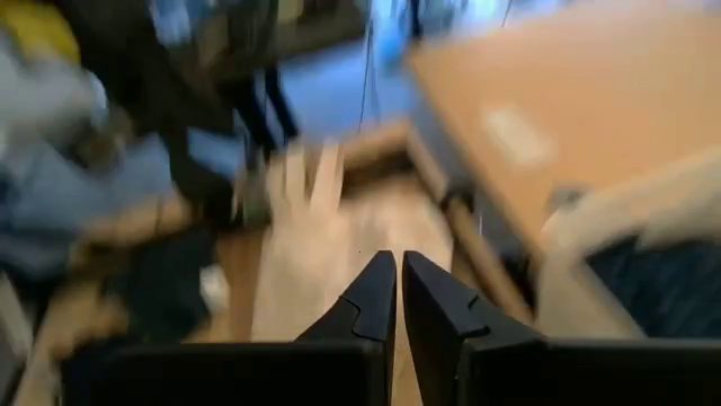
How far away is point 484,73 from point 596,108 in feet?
0.91

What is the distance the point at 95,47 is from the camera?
0.884 feet

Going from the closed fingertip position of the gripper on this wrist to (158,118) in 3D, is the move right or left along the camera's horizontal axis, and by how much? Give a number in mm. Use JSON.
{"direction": "left", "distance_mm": 181}

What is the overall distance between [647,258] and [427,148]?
462 millimetres

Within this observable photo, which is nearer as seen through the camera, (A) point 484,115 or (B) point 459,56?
(A) point 484,115

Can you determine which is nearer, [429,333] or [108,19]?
[429,333]

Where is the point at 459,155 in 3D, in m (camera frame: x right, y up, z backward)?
(0.191, 0.101, -0.743)

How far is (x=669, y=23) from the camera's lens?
900mm

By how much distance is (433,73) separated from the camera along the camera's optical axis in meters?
0.97

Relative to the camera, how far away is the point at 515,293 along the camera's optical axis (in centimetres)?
51.6

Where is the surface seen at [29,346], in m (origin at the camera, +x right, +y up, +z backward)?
(-0.575, -0.243, -0.621)

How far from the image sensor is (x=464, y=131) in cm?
78.6

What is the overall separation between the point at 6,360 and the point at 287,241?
521 mm

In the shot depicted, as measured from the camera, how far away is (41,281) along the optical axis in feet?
2.20

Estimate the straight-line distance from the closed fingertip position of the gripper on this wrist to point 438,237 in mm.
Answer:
468

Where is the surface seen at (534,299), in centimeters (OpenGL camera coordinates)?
(23.5, -13.1, -50.3)

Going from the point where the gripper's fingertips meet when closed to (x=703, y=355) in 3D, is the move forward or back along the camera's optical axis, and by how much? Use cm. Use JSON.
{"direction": "back", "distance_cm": 7.5}

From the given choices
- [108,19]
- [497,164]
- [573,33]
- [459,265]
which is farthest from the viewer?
[573,33]

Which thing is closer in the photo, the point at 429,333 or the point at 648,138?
the point at 429,333

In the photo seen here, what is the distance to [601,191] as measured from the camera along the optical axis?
2.001ft

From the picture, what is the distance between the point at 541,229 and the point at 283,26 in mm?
779

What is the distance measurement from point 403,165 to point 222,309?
0.43 m

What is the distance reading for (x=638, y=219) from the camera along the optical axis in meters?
0.40

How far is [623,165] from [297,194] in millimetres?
573

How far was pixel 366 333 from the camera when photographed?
0.06 m

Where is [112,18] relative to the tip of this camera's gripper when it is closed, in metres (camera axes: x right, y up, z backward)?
(-0.192, 0.152, -0.151)

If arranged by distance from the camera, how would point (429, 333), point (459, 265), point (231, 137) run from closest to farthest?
point (429, 333)
point (231, 137)
point (459, 265)
